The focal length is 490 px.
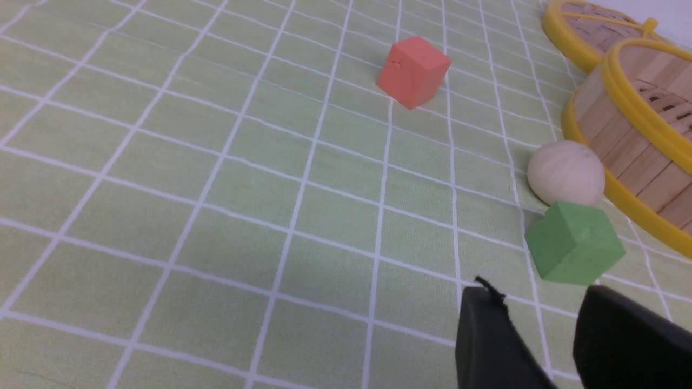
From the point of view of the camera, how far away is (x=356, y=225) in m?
0.270

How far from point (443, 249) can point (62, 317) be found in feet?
0.618

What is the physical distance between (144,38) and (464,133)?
0.765 ft

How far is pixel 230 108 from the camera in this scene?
30.3 centimetres

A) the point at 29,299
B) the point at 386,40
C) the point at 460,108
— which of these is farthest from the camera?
the point at 386,40

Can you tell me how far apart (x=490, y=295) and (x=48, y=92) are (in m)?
0.263

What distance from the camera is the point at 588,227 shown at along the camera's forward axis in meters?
0.279

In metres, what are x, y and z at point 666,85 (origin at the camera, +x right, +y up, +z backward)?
(0.313, 0.114, -0.481)

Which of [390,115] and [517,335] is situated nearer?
[517,335]

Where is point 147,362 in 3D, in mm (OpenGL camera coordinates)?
(-78, -63, -190)

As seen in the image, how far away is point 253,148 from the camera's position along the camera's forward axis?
0.286 meters

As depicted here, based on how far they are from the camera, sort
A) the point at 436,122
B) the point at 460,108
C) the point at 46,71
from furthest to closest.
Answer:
1. the point at 460,108
2. the point at 436,122
3. the point at 46,71

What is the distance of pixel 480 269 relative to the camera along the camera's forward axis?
0.914 ft

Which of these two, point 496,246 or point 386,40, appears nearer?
point 496,246

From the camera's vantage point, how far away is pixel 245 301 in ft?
0.720

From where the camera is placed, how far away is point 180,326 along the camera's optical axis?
203mm

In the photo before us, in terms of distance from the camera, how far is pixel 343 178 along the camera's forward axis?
11.53 inches

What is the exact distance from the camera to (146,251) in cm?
22.1

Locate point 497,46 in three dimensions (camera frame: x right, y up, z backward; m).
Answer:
(0.150, 0.157, -0.497)

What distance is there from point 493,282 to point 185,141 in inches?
7.46

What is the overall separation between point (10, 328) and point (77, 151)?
9.7 centimetres

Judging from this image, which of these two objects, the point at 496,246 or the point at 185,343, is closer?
the point at 185,343

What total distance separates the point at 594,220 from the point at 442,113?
0.460ft
